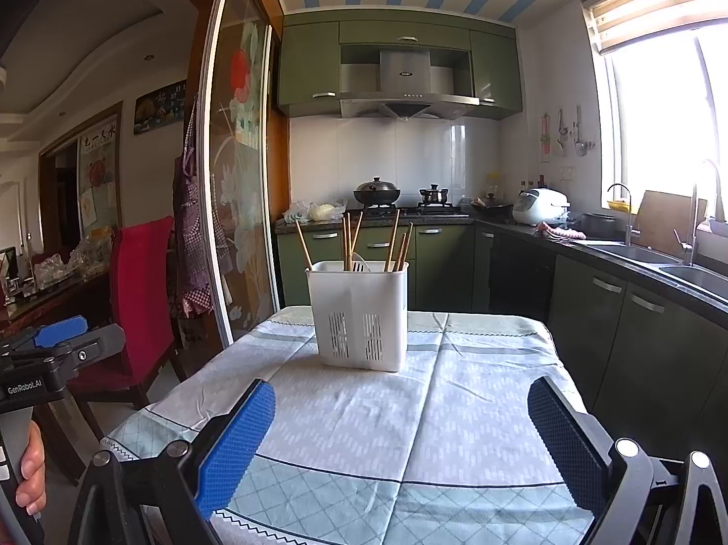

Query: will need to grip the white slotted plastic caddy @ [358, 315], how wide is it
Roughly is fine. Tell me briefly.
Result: My estimate is 0.14 metres.
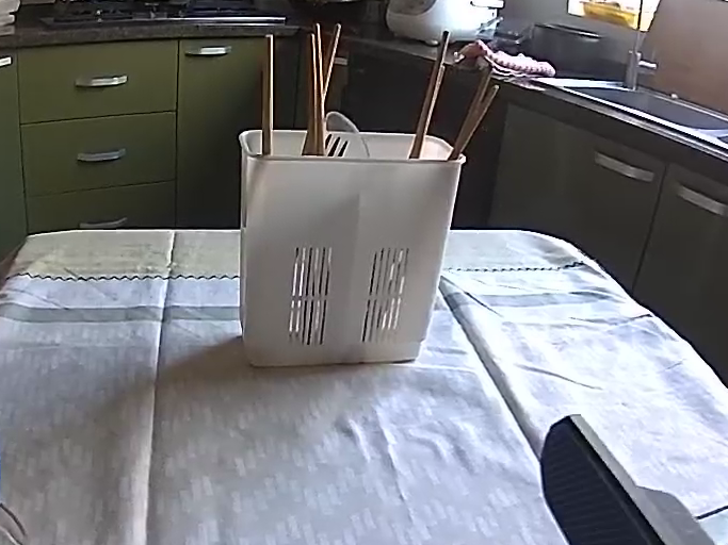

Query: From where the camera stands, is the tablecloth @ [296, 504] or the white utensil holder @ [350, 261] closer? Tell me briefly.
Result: Closer: the tablecloth
